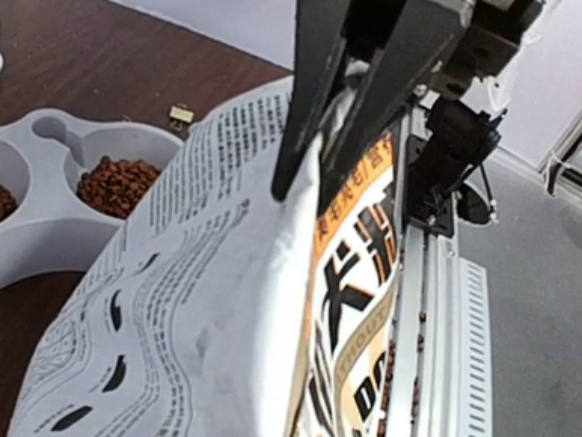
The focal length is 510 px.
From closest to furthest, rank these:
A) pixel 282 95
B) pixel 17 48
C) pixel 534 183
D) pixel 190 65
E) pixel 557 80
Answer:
1. pixel 282 95
2. pixel 17 48
3. pixel 190 65
4. pixel 557 80
5. pixel 534 183

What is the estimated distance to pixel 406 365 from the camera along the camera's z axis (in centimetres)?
44.5

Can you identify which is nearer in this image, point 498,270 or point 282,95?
point 282,95

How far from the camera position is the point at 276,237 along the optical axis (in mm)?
120

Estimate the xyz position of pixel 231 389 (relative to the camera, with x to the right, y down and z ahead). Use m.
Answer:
(-0.012, 0.035, 0.098)

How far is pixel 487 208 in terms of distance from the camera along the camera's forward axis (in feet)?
2.223

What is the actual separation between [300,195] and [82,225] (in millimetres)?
287

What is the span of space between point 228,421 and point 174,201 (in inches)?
7.15

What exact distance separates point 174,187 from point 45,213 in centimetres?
15.3

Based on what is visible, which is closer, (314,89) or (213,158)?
(314,89)

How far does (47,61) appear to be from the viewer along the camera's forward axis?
0.576 meters

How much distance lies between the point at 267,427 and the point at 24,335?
323mm

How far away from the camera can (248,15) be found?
2.544 feet

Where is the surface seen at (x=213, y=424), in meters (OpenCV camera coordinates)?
(-0.017, 0.047, 0.108)

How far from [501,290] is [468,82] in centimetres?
43.6

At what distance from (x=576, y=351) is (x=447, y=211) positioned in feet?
0.797

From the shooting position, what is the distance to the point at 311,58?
15.1cm

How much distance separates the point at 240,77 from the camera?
2.293ft

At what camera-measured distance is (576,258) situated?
684 millimetres

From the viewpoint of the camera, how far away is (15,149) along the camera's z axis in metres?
0.390

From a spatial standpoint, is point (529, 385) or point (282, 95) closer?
point (282, 95)

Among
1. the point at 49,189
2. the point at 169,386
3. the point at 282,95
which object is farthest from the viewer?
the point at 49,189

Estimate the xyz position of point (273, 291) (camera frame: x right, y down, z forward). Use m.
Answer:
(-0.004, 0.015, 0.105)
